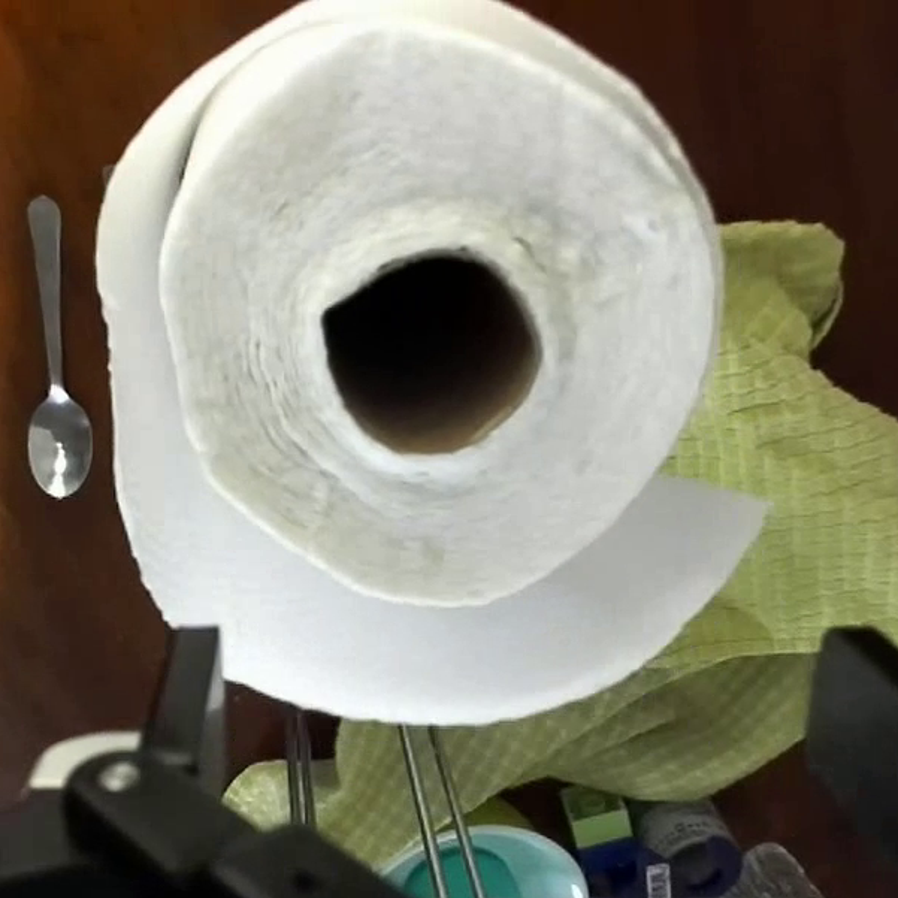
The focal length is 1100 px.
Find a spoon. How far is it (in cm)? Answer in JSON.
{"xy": [59, 446], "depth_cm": 51.7}
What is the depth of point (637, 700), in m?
0.60
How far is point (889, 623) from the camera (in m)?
0.52
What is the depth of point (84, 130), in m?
0.47
